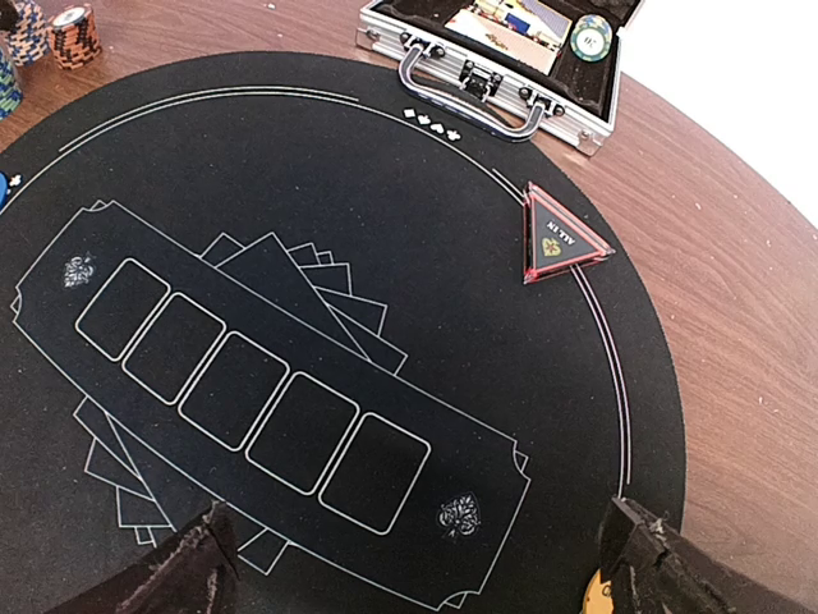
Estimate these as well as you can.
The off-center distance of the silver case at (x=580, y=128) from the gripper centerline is 12 centimeters to the right.
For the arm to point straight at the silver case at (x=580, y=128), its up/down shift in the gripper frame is 9 centimeters up.
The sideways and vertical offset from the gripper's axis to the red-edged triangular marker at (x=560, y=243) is 8 centimeters to the right and 2 centimeters up.
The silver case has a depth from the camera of 28 centimeters.
